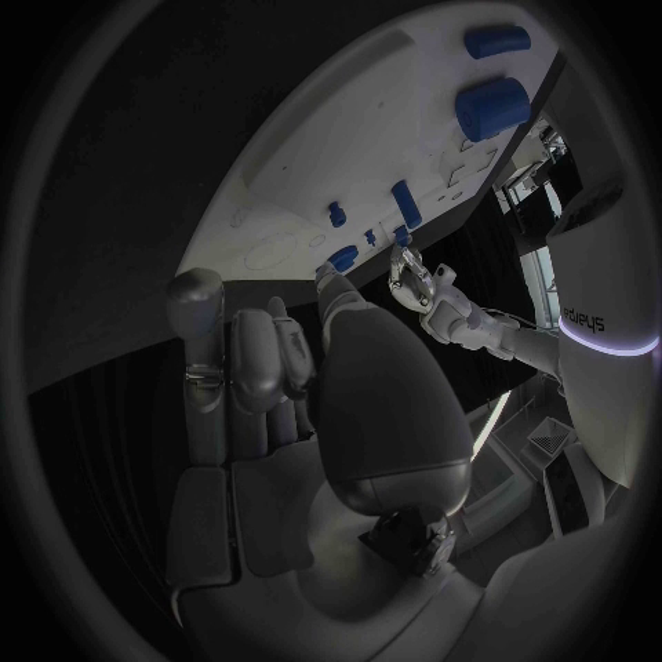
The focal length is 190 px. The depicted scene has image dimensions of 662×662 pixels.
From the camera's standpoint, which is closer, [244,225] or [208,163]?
[208,163]

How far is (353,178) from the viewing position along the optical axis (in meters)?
0.12

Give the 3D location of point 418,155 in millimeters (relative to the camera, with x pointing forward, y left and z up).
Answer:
(132, -87, 132)

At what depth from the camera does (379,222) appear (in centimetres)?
24.9

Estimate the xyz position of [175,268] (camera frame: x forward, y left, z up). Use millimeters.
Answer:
(121, 126, 42)

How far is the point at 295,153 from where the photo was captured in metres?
0.08

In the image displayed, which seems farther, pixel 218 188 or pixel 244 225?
pixel 244 225

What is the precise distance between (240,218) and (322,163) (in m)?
0.07

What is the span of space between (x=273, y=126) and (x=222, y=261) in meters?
0.11

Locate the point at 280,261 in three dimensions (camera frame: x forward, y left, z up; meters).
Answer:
(0.211, 0.055, 0.066)

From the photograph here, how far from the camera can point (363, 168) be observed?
0.359 ft

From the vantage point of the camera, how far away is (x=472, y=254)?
1337 millimetres

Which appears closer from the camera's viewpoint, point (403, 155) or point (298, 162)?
point (298, 162)

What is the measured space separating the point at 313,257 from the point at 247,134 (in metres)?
0.18

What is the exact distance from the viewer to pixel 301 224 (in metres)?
0.16

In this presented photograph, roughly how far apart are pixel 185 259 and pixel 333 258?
20.8 cm

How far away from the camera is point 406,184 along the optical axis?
14.9 centimetres

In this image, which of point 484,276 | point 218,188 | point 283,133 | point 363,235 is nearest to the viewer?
point 283,133

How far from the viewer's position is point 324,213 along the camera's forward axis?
0.14 meters

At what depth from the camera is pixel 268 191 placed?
9.1 cm

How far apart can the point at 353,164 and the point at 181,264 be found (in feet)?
0.48

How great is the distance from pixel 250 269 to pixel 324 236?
9.2 cm

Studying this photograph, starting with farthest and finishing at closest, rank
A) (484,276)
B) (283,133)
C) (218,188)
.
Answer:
(484,276) → (218,188) → (283,133)
